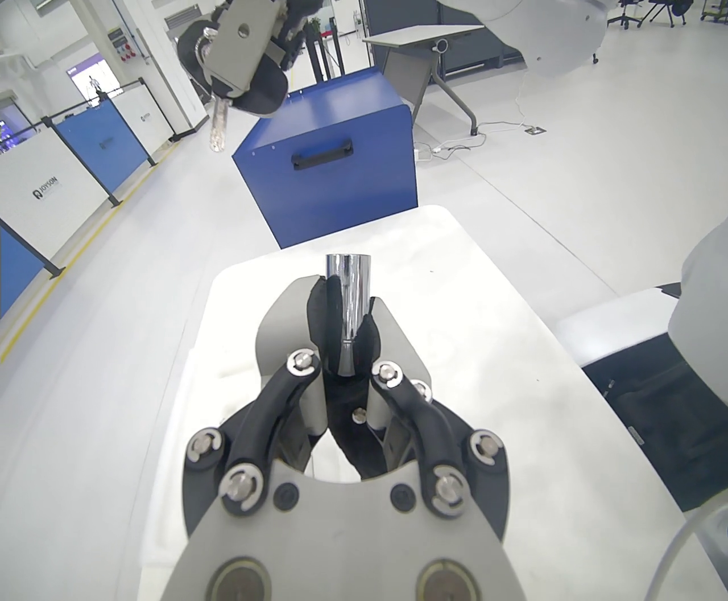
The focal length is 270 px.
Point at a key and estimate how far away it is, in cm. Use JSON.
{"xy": [220, 124], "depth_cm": 14.0}
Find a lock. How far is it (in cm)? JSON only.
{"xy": [348, 289], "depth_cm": 11.1}
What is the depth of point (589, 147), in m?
1.761
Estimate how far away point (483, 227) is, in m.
1.512
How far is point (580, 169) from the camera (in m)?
1.625
